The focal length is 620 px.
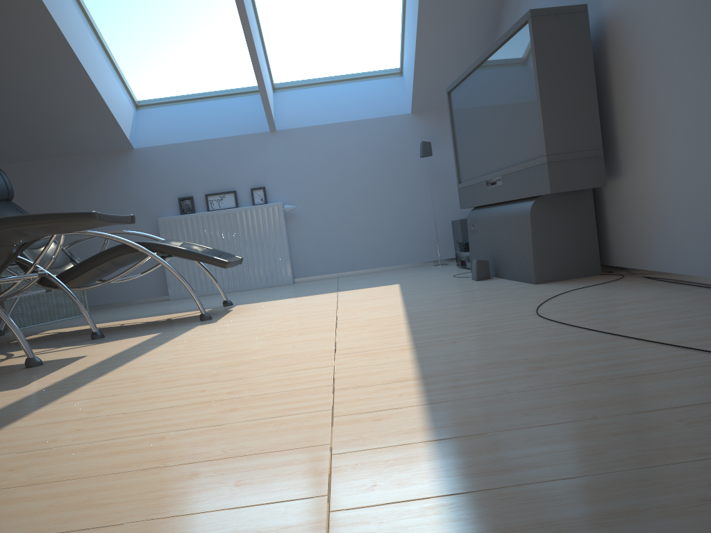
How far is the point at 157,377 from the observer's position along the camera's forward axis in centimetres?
222

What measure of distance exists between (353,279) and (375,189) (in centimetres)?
101

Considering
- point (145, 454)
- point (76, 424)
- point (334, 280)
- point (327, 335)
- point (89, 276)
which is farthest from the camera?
point (334, 280)

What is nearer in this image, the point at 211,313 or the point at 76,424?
the point at 76,424

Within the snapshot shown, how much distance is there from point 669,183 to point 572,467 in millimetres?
2226

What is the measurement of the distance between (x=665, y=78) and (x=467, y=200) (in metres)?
2.02

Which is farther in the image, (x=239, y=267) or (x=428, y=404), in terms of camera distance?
(x=239, y=267)

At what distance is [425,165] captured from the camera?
6.06 meters

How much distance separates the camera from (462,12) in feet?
16.2

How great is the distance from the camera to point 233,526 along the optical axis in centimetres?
96

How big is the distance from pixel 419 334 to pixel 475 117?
2342 mm

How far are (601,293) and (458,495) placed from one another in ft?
6.90

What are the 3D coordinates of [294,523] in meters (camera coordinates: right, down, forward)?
(-0.09, 0.39, 0.94)

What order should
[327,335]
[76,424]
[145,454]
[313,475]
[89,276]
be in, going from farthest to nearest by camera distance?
1. [89,276]
2. [327,335]
3. [76,424]
4. [145,454]
5. [313,475]

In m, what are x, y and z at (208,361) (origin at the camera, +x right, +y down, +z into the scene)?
(-0.58, 0.37, 2.42)

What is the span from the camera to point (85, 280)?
406cm

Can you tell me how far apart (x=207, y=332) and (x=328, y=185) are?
3048 mm

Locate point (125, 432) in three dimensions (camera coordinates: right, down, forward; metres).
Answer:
(-0.59, 0.42, 1.57)

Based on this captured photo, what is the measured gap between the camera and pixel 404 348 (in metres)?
2.16

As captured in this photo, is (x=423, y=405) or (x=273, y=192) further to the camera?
(x=273, y=192)

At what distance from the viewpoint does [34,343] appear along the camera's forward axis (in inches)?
149

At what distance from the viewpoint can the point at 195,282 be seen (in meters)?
5.94

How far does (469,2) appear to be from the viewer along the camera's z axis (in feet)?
16.0
